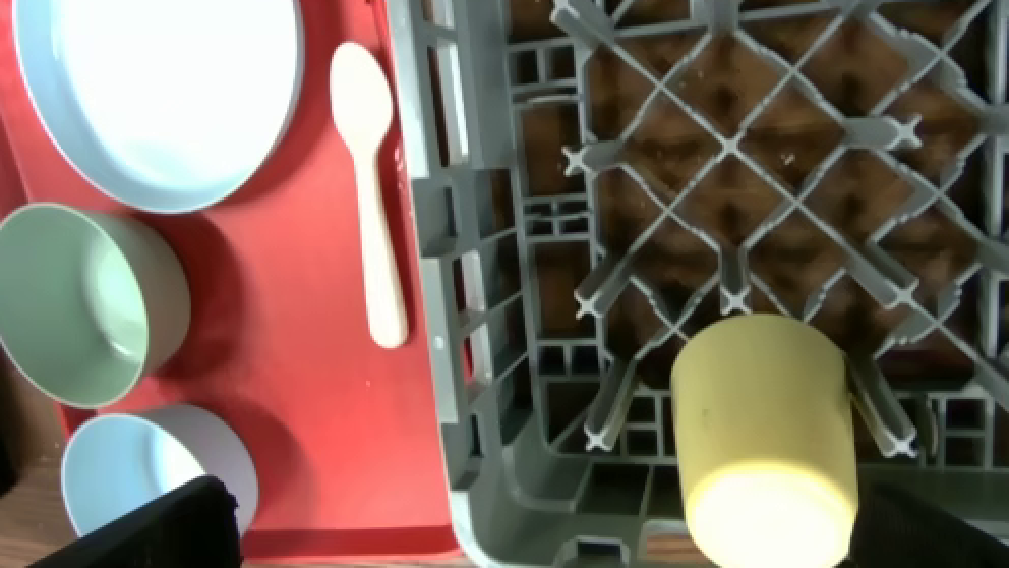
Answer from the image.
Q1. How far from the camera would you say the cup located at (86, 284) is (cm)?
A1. 41.5

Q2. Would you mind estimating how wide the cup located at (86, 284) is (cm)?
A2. 11.9

